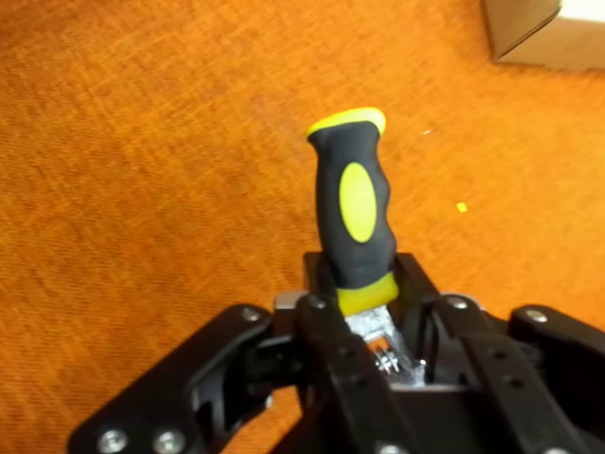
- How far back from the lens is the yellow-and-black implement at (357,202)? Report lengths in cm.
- From the lens, the yellow-and-black implement at (357,202) is about 16.6 cm away.
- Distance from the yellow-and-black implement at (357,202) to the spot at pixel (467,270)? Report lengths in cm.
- The 3D distance between the spot at pixel (467,270) and the yellow-and-black implement at (357,202) comes to 16.5 cm.
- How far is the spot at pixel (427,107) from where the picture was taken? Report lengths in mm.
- The spot at pixel (427,107) appears at a camera distance of 317 mm.
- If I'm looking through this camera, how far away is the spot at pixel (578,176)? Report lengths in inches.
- The spot at pixel (578,176) has a depth from the camera of 13.9 in.
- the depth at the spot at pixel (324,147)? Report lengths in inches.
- Measured from the camera, the spot at pixel (324,147) is 6.7 in away.
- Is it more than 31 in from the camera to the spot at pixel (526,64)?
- no
